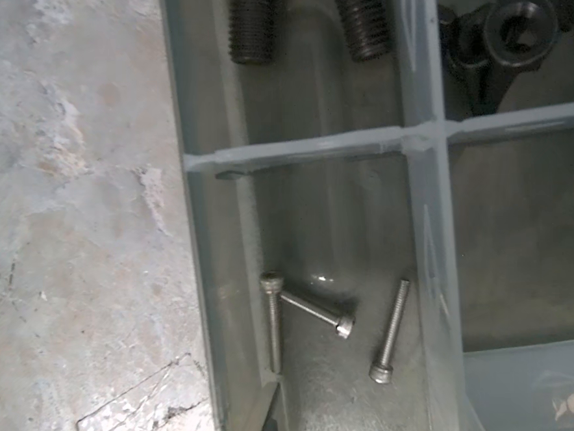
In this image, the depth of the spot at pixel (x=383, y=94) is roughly 15.5 centimeters.
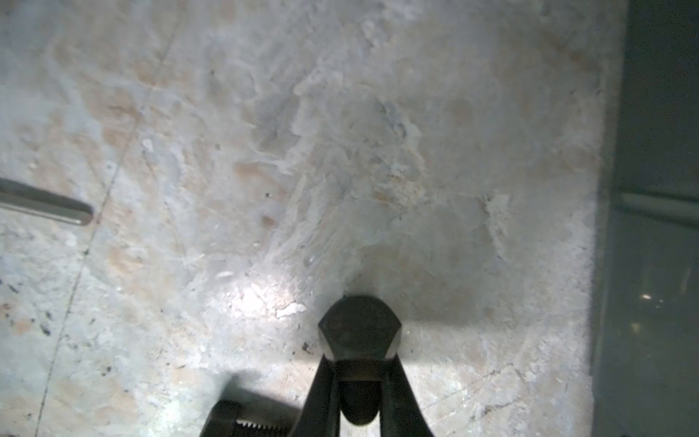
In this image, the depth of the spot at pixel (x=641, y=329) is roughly 7.7 centimeters.
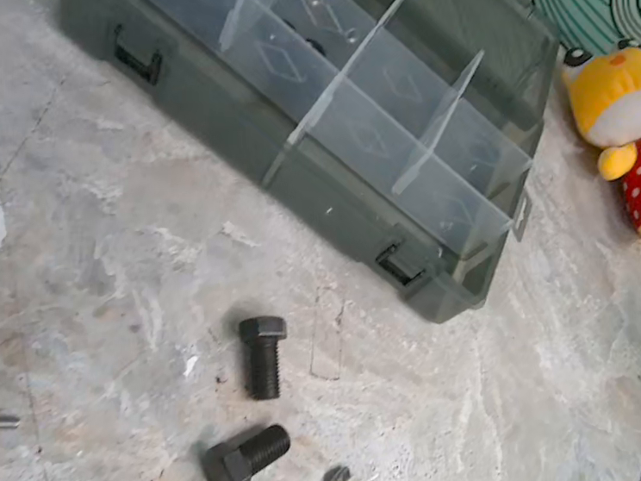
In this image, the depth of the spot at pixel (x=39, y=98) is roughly 34.3 centimeters.
